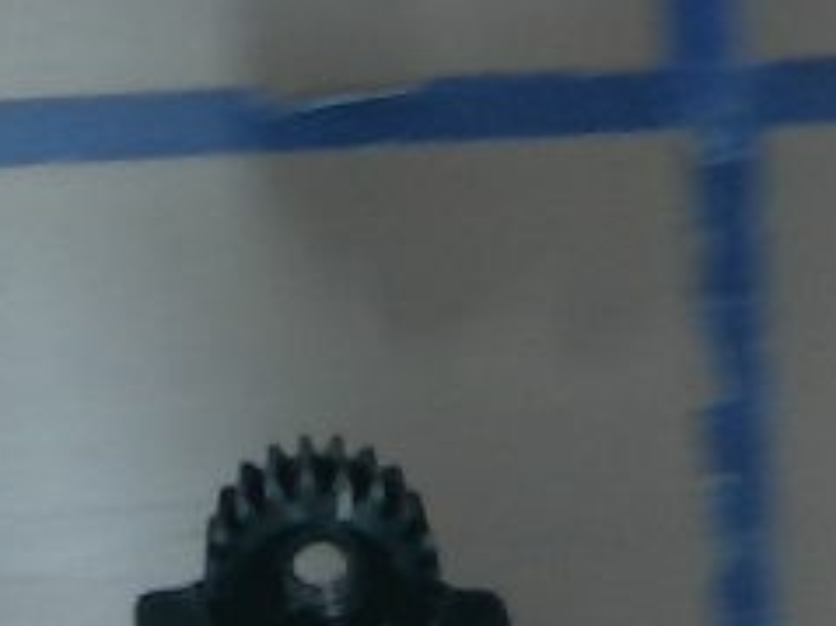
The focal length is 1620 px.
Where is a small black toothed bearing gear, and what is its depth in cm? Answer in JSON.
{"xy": [316, 540], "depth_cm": 15.5}
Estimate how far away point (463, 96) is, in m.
0.233
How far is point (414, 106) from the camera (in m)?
0.234
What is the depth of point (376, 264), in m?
0.240
